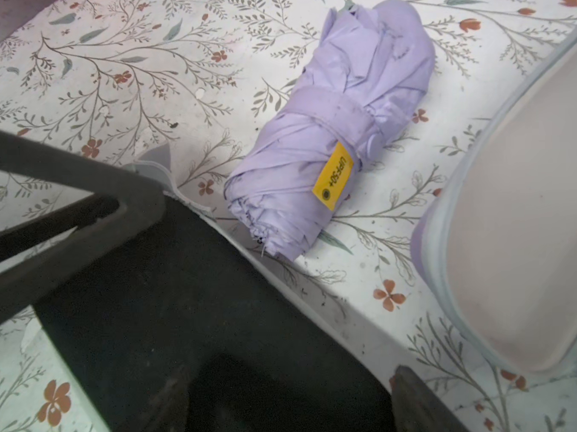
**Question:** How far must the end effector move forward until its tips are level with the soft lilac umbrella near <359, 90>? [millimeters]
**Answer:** About 100 millimeters.

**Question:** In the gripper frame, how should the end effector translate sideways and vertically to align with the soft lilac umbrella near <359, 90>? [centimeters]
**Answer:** 3.5 centimeters to the right, 7.9 centimeters up.

